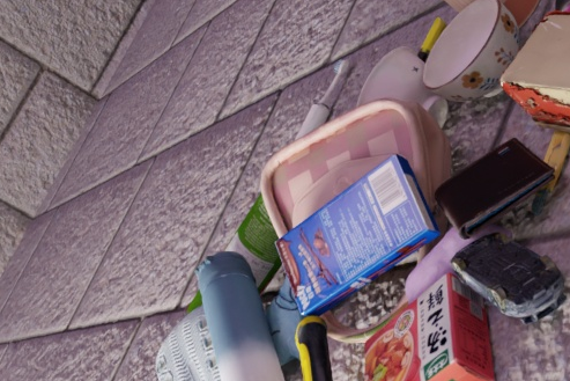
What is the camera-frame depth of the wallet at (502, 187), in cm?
93.8
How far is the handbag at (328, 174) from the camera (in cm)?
104.8
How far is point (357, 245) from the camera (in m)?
0.98
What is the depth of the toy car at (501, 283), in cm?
85.2
